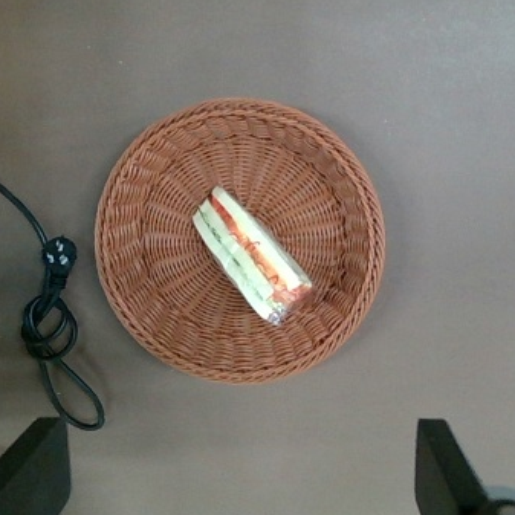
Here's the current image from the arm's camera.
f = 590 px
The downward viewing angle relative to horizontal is 77 deg.
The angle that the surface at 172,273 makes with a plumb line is 89 deg.
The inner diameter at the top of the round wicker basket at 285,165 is 27.4 cm.
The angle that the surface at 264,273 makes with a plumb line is 50 deg.
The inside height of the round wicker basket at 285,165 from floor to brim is 4.4 cm.
